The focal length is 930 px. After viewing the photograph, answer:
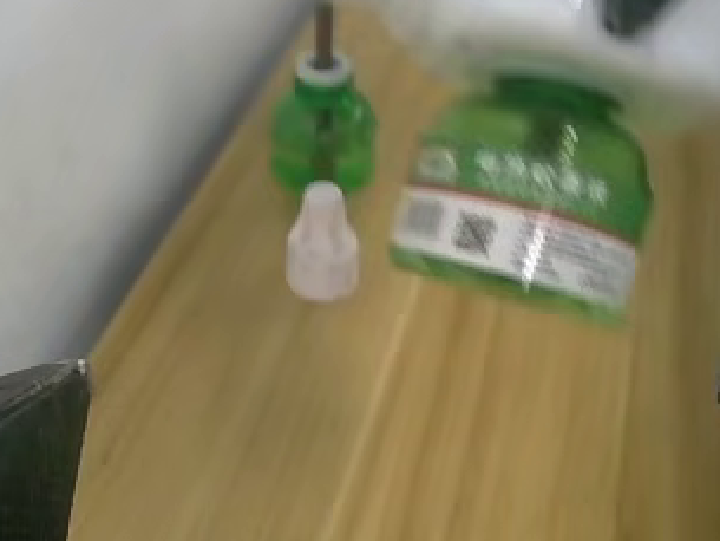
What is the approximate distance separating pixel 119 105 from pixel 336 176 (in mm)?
79

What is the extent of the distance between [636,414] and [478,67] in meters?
0.166

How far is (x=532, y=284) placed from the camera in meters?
0.137

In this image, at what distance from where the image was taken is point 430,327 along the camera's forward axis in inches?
11.94

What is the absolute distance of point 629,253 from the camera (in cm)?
14.2

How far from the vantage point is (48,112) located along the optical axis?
28.4cm

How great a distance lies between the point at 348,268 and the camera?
306mm

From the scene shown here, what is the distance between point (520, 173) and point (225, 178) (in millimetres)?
232

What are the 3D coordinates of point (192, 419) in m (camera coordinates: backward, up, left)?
(-0.276, -0.045, 0.050)

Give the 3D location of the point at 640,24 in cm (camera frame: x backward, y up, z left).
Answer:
(-13.3, 3.4, -4.0)

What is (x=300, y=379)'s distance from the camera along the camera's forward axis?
28.8 centimetres

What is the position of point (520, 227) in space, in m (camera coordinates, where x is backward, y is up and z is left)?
(-0.137, 0.006, -0.023)

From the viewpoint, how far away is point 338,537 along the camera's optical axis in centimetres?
25.0

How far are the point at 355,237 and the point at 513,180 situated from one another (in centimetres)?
16.8

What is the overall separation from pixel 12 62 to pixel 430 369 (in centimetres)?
15.3

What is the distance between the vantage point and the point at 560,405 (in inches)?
11.10

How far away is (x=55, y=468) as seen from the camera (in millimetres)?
86

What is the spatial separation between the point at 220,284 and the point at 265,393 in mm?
49
